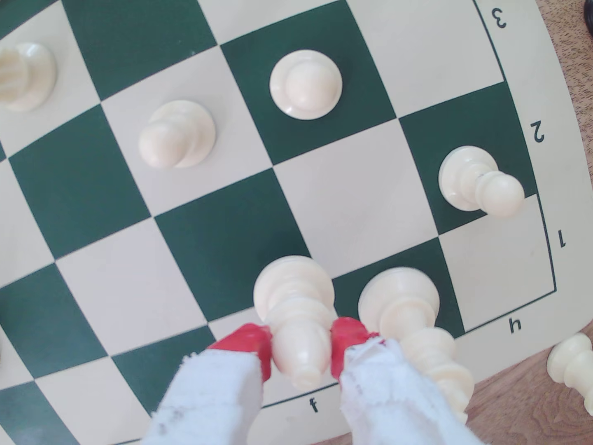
In this image, the depth of the surface at <51, 380> is roughly 14.9 centimetres.
In this image, the depth of the surface at <182, 92> is roughly 12.6 centimetres.
Straight-line distance, the surface at <588, 181> to the surface at <526, 223>: 2.9 centimetres.
distance from the surface at <51, 380> to the surface at <99, 127> is roughly 8.9 centimetres
A string stretched from the surface at <27, 153> to the surface at <473, 296> would measure 14.1 centimetres.
The camera's distance to the surface at <526, 223> comes out to 14.1 centimetres.
The z-distance from the camera to the surface at <99, 127> is 12.7 centimetres.
